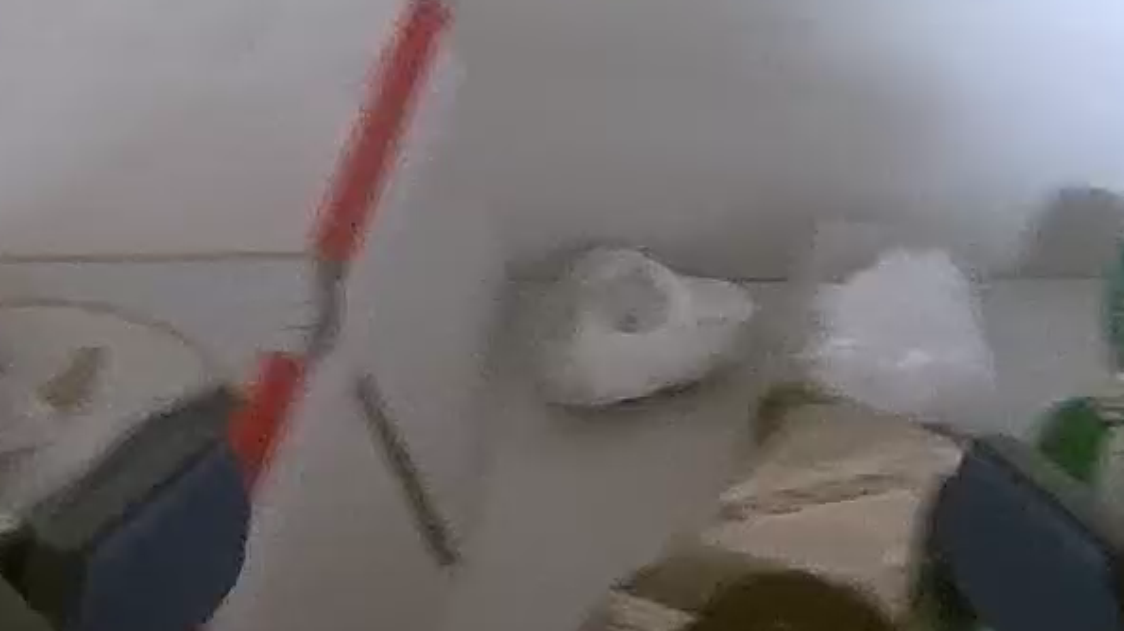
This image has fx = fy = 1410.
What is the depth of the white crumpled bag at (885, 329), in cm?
35.8
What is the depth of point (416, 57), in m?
0.34
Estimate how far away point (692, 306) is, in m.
0.37
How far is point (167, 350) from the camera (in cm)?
42.5
